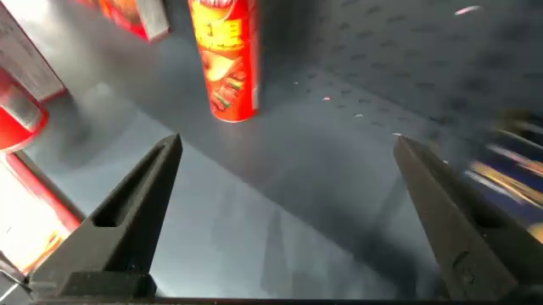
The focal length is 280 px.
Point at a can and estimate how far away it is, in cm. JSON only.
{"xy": [225, 18], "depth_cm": 26.0}
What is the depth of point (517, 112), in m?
0.260
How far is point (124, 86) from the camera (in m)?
0.424
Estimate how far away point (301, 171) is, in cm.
34.6
